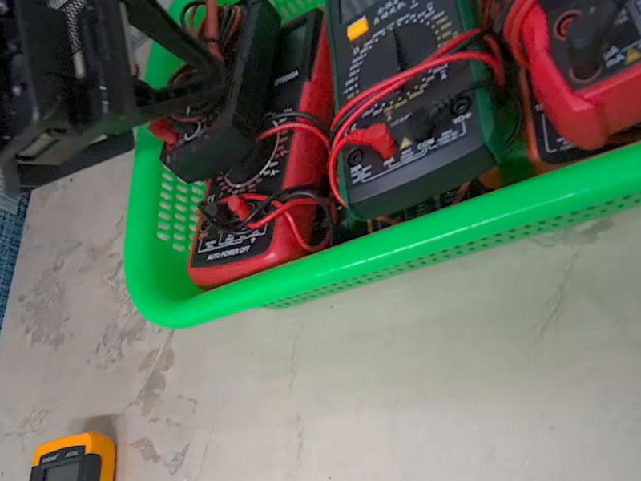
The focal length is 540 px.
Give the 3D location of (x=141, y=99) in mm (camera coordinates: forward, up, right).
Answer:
(258, 59, -83)

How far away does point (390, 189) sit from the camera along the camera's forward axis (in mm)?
266

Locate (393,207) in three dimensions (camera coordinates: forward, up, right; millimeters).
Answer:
(278, 14, 36)

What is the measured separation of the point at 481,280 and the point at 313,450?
146 millimetres

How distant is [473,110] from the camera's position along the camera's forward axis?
0.254 metres

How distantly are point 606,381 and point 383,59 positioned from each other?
19.0cm

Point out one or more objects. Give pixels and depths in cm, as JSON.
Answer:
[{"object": "larger red multimeter", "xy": [638, 22], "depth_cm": 20.6}]

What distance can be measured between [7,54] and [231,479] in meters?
0.277

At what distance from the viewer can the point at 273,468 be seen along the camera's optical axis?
13.87 inches

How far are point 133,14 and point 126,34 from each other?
0.45 inches

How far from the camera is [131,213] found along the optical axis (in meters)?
0.375

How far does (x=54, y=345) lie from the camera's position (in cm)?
58.1

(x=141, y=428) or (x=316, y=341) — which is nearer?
(x=316, y=341)

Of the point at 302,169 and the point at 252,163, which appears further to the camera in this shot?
the point at 252,163

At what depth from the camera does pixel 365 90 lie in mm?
283

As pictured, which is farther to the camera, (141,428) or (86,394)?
(86,394)

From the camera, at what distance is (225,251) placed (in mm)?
333

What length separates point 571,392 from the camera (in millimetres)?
265
